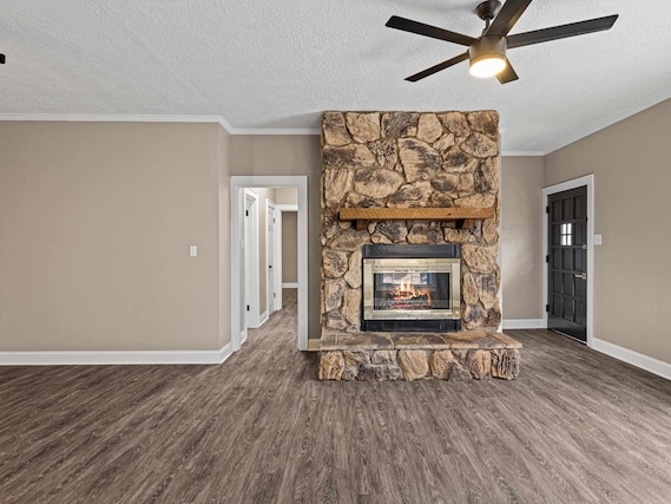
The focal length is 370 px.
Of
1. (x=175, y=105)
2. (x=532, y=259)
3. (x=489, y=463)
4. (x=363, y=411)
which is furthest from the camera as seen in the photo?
(x=532, y=259)

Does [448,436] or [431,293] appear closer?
[448,436]

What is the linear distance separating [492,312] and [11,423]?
414 cm

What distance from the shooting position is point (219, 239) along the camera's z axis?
4062 millimetres

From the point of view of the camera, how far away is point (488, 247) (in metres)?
3.82

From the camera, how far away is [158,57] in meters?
2.78

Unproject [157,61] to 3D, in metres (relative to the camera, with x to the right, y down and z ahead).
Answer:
(-1.34, -1.43, 2.85)

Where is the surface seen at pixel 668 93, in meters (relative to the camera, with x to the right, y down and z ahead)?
(3.04, -1.44, 3.27)

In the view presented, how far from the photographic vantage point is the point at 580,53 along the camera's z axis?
2644mm

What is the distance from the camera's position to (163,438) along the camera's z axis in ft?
8.11

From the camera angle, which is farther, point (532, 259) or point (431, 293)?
point (532, 259)

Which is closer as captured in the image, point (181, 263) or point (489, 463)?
point (489, 463)

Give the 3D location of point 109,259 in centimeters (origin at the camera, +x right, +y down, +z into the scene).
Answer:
(-240, 8, 404)

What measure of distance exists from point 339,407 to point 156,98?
3.20 meters

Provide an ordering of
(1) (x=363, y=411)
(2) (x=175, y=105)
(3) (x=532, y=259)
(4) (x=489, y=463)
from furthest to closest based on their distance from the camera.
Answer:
(3) (x=532, y=259) → (2) (x=175, y=105) → (1) (x=363, y=411) → (4) (x=489, y=463)

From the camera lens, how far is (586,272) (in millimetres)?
4407

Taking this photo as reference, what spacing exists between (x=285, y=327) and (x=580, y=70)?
4750mm

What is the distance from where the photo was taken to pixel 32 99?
142 inches

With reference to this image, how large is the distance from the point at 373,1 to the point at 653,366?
13.3 ft

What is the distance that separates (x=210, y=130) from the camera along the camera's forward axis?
402 cm

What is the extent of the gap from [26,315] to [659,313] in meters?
6.38

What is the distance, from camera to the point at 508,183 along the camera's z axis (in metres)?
5.29

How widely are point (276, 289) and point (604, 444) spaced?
5.88 m
